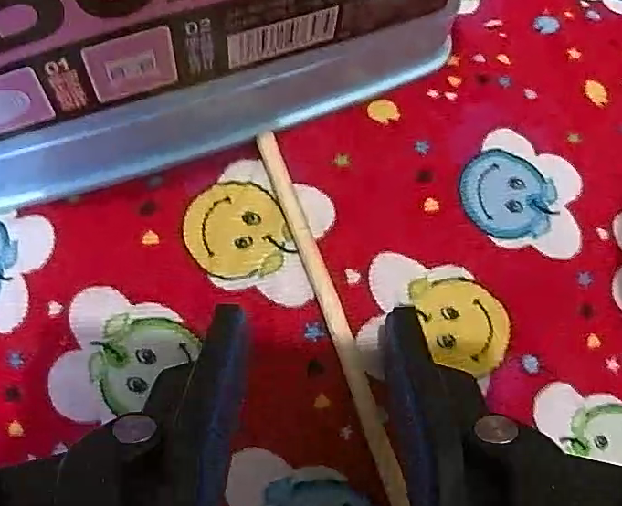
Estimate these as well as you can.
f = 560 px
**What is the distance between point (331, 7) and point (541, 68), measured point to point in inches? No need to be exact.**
3

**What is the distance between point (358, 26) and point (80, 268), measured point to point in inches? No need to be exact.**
4

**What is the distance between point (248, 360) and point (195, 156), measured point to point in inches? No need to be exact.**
2

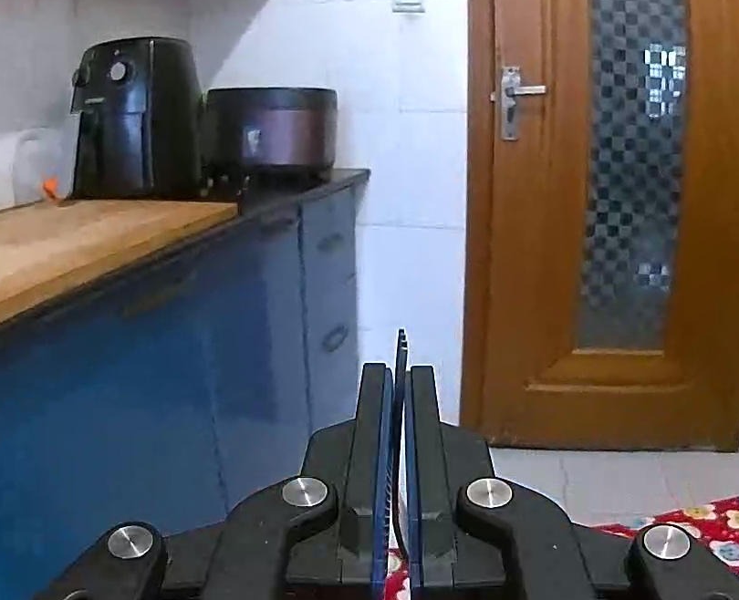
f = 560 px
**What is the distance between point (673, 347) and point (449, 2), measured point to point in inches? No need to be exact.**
43

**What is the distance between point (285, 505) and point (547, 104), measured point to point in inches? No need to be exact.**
54

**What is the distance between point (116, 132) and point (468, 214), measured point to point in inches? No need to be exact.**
35

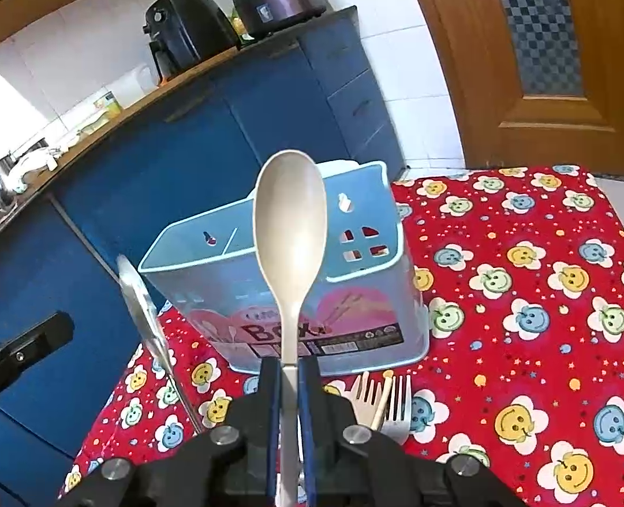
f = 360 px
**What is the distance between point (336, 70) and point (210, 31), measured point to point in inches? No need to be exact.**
18

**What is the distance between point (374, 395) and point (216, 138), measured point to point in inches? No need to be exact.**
29

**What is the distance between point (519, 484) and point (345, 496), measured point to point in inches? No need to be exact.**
7

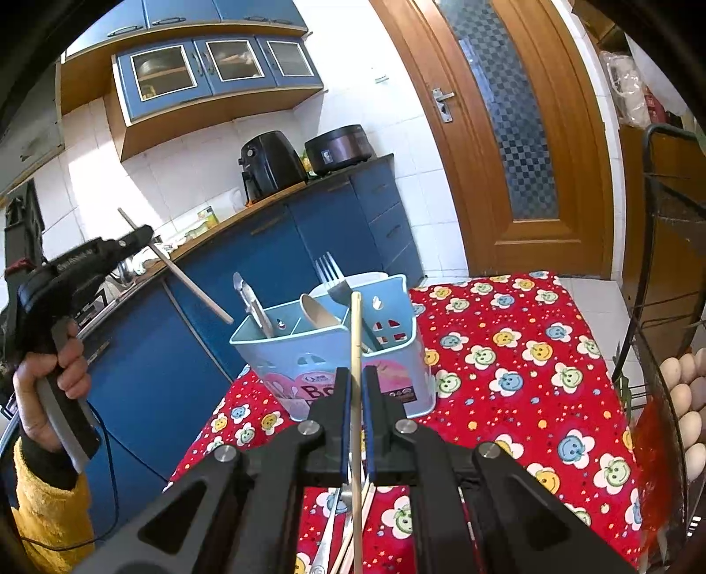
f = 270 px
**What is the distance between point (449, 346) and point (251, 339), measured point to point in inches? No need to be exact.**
10

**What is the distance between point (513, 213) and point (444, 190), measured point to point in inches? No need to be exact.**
15

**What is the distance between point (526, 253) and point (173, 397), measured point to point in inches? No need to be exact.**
63

